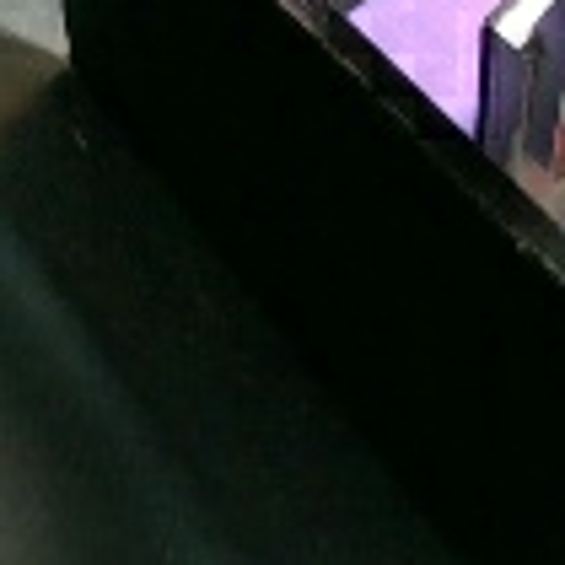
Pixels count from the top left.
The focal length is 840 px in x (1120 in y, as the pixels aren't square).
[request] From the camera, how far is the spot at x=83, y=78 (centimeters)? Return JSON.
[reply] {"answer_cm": 16.0}
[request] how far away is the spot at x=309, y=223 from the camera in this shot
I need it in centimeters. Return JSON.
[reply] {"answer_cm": 11.4}
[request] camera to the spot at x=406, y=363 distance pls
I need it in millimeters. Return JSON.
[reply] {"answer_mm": 107}
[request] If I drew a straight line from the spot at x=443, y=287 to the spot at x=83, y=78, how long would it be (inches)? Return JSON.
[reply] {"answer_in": 3.5}
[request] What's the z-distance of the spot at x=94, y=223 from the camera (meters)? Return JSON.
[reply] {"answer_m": 0.123}
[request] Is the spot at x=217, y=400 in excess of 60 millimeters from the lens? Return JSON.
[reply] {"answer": true}
